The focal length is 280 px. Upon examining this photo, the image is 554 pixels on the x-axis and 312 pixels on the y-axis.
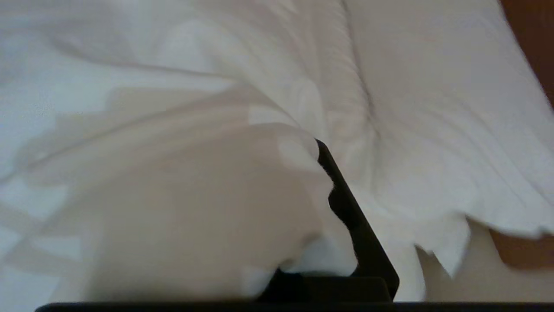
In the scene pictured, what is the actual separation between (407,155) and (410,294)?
1.050 ft

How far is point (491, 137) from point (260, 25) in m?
0.419

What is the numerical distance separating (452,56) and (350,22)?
267 millimetres

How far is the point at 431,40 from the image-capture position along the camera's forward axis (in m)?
0.563

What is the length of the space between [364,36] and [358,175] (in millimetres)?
352

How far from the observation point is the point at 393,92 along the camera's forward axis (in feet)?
1.764

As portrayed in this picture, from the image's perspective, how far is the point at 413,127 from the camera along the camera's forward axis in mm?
484

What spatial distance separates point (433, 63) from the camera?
1.743ft

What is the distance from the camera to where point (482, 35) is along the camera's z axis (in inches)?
21.77

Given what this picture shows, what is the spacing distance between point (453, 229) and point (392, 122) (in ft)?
1.000

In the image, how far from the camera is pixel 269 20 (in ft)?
1.558

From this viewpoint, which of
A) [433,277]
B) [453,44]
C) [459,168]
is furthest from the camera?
[433,277]

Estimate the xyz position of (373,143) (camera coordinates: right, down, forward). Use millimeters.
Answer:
(180, -27, 519)

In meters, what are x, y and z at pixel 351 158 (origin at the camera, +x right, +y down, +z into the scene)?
(0.136, 0.002, 0.509)

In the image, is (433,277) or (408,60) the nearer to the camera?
(408,60)

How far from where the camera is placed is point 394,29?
0.610 meters

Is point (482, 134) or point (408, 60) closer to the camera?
point (482, 134)

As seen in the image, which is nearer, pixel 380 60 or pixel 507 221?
pixel 507 221

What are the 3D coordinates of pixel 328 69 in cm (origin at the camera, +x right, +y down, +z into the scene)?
(11.5, -19.6, 61.7)

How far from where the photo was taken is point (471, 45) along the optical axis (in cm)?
53.9

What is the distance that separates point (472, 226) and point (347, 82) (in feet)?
1.470

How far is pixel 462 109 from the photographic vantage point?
0.470 meters

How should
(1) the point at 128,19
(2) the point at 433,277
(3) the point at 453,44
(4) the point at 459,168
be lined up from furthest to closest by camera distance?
(2) the point at 433,277 → (3) the point at 453,44 → (4) the point at 459,168 → (1) the point at 128,19
